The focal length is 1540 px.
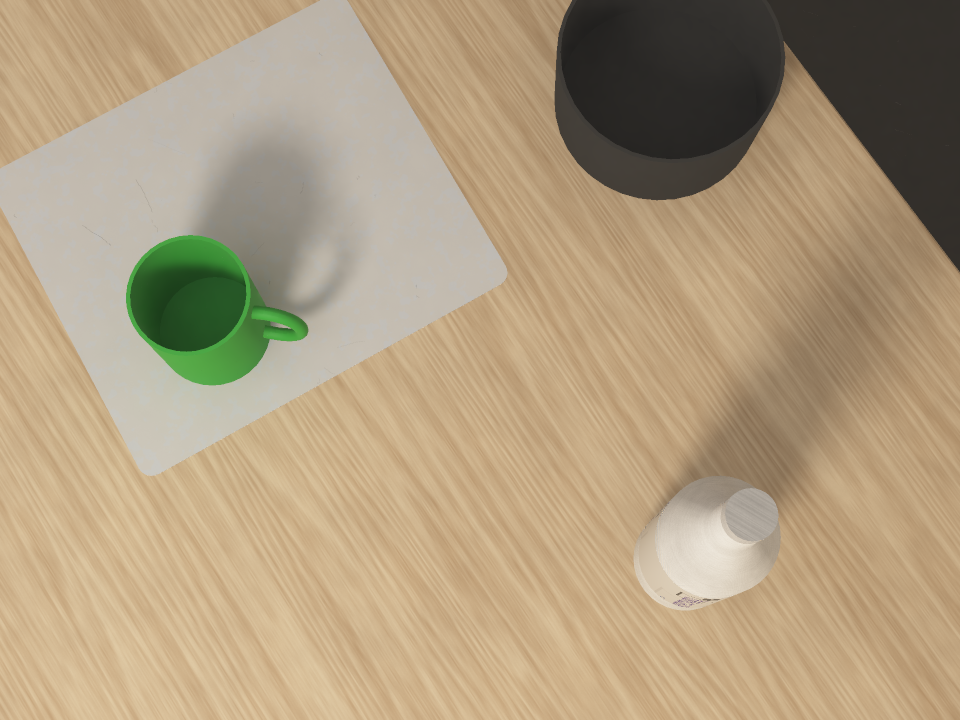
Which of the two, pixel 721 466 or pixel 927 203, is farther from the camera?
pixel 927 203

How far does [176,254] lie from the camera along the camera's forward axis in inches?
44.51

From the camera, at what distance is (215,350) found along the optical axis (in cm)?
109.0

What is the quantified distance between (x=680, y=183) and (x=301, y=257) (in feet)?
0.99

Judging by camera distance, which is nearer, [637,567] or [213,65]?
[637,567]

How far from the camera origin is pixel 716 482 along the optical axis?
0.97 meters

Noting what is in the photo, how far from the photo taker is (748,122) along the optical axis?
48.45 inches

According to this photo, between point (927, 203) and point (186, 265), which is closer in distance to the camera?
point (186, 265)

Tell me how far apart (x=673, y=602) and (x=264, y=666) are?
0.31m

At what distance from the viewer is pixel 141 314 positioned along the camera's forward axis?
112.9 centimetres

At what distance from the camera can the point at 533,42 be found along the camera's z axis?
1.25 meters

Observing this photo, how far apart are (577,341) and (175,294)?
0.32 m

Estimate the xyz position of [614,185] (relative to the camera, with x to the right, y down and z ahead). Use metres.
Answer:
(0.106, -0.137, 1.212)

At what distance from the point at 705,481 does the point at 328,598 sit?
0.33 meters

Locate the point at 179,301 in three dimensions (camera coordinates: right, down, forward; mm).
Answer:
(-234, -46, 1200)

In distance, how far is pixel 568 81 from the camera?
1.24 m

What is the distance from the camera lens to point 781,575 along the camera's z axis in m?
1.16
